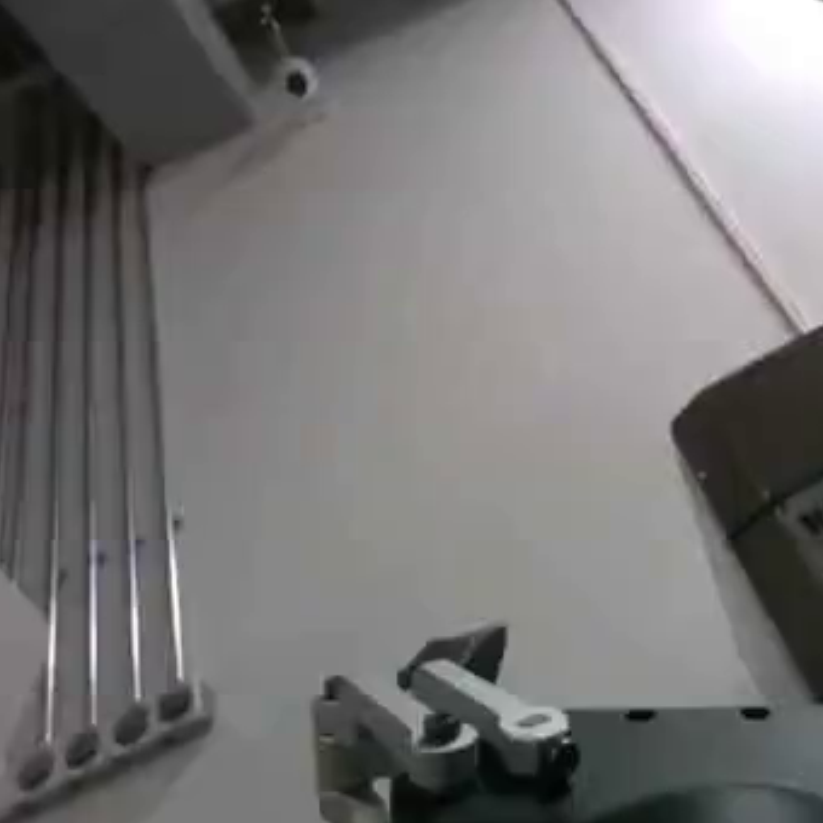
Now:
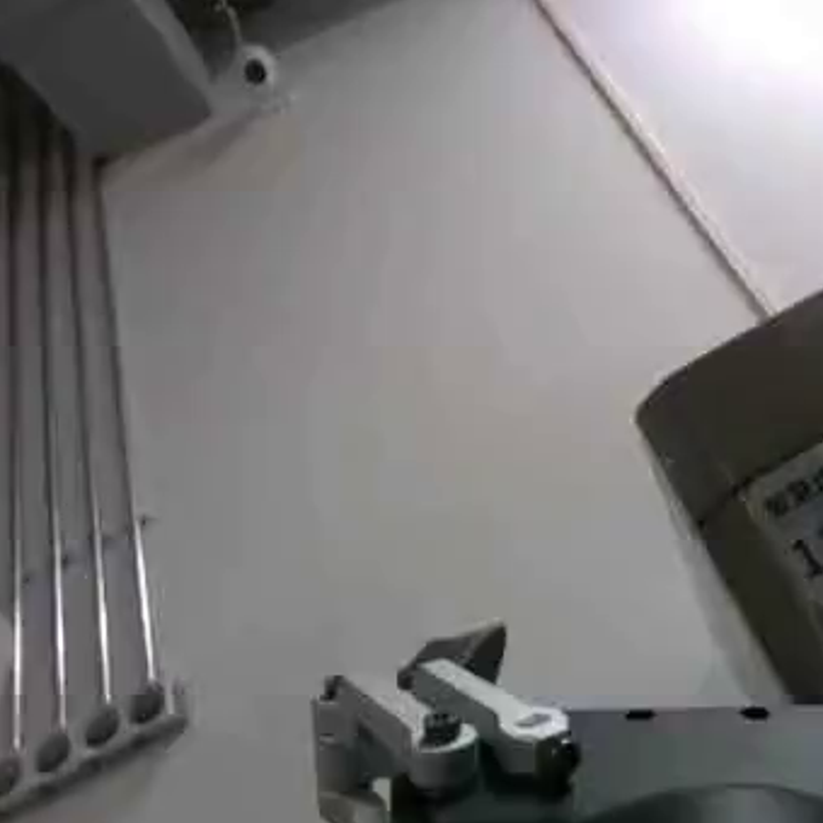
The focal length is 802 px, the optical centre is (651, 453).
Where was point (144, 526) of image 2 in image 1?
[176, 527]
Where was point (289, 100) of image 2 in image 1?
[329, 111]
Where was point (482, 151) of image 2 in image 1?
[517, 163]
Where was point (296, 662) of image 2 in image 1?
[314, 666]
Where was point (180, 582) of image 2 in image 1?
[210, 583]
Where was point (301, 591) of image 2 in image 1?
[328, 596]
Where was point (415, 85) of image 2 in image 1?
[452, 98]
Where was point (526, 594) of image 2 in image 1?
[545, 600]
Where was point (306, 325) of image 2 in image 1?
[340, 332]
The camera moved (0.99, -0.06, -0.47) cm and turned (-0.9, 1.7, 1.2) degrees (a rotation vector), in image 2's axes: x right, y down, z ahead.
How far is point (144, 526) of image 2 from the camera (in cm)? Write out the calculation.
In image 1: (176, 527)
Lens distortion: small
Corrected for the turn = (176, 527) rotated by (0.9, -1.7, -1.2) degrees = (146, 526)
Disparity in x = 146 − 144 = 2 px, too small to triangulate
Estimated depth ≈ 180.8 cm
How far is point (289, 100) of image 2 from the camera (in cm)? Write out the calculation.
In image 1: (329, 111)
Lens distortion: small
Corrected for the turn = (329, 111) rotated by (0.9, -1.7, -1.2) degrees = (291, 99)
Disparity in x = 291 − 289 = 2 px, too small to triangulate
Estimated depth ≈ 260.2 cm
